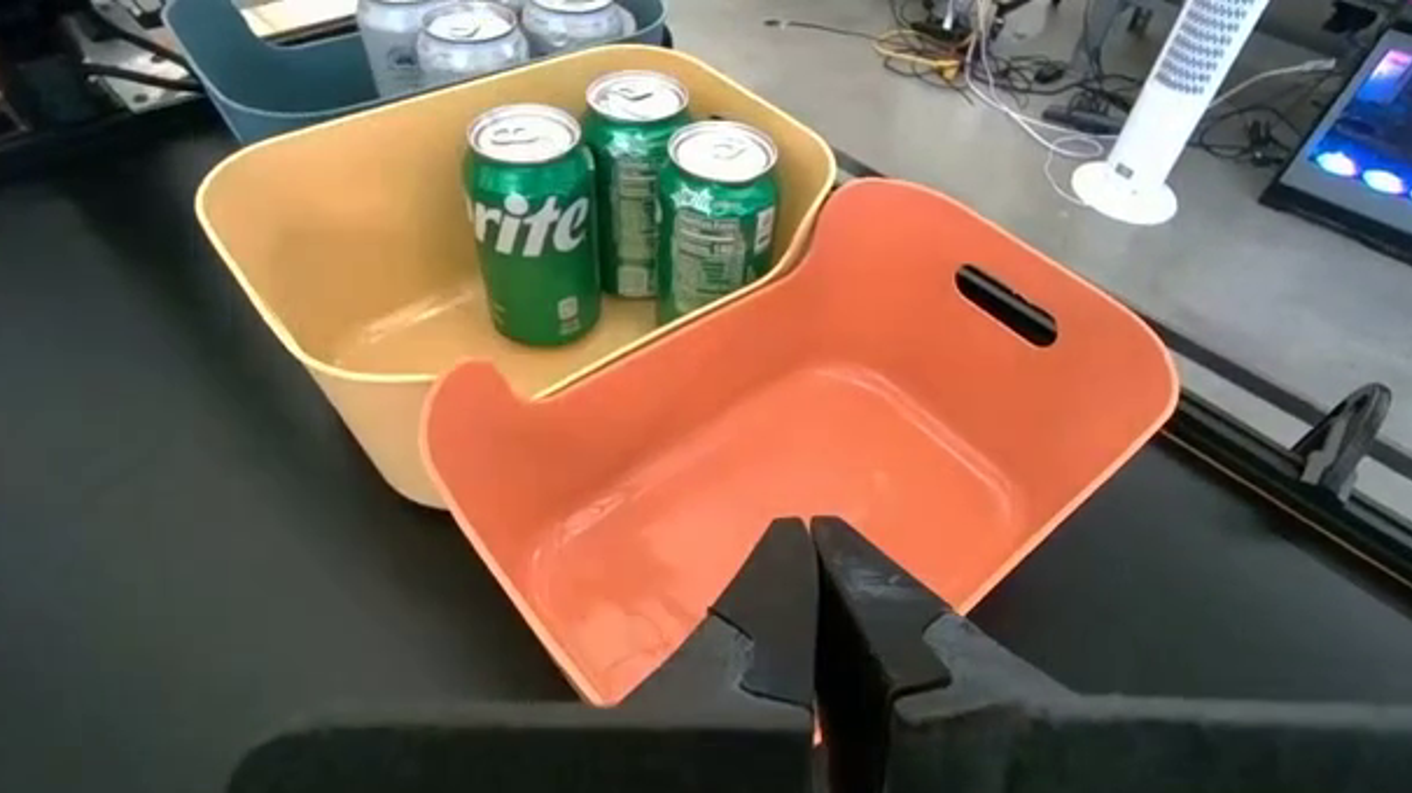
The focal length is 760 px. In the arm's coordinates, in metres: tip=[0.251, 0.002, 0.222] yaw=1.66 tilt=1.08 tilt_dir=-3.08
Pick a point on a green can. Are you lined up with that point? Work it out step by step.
Green can: at (526, 166)
Where the gripper would land, going straight down: below the image
Gap right in the image ≈ -0.102 m
Gap up in the image ≈ 0.266 m
Image right, in the arm's axes = (cos(yaw), sin(yaw)) = (cos(1.66), sin(1.66)) = (-0.089, 0.996)
Image up, in the arm's axes = (-sin(yaw), cos(yaw)) = (-0.996, -0.089)
Move = gap right × image right + gap up × image up = -0.102 × (-0.089, 0.996) + 0.266 × (-0.996, -0.089) = (-0.256, -0.125) m
Goal = tip + move = (0.251, 0.002) + (-0.256, -0.125) = (-0.005, -0.123) m
Length of the move = √((-0.256)² + (-0.125)²) = 0.285 m
Lined up (within 0.02 m)? 0.285 ≥ 0.02, so no
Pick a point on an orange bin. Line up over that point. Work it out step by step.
Orange bin: at (853, 397)
Where the gripper would land, going straight down: below the image
Gap right in the image ≈ 0.071 m
Gap up in the image ≈ 0.242 m
Image right, in the arm's axes = (cos(yaw), sin(yaw)) = (cos(1.66), sin(1.66)) = (-0.089, 0.996)
Image up, in the arm's axes = (-sin(yaw), cos(yaw)) = (-0.996, -0.089)
Move = gap right × image right + gap up × image up = 0.071 × (-0.089, 0.996) + 0.242 × (-0.996, -0.089) = (-0.247, 0.049) m
Goal = tip + move = (0.251, 0.002) + (-0.247, 0.049) = (0.004, 0.051) m
Length of the move = √((-0.247)² + 0.049²) = 0.252 m
Lined up already (within 0.02 m)? 0.252 ≥ 0.02, so no
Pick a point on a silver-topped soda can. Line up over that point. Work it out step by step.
Silver-topped soda can: at (470, 45)
Where the gripper would land, going straight down: below the image
Gap right in the image ≈ -0.156 m
Gap up in the image ≈ 0.389 m
Image right, in the arm's axes = (cos(yaw), sin(yaw)) = (cos(1.66), sin(1.66)) = (-0.089, 0.996)
Image up, in the arm's axes = (-sin(yaw), cos(yaw)) = (-0.996, -0.089)
Move = gap right × image right + gap up × image up = -0.156 × (-0.089, 0.996) + 0.389 × (-0.996, -0.089) = (-0.374, -0.190) m
Goal = tip + move = (0.251, 0.002) + (-0.374, -0.190) = (-0.123, -0.188) m
Length of the move = √((-0.374)² + (-0.190)²) = 0.419 m
Lined up already (within 0.02 m)? 0.419 ≥ 0.02, so no
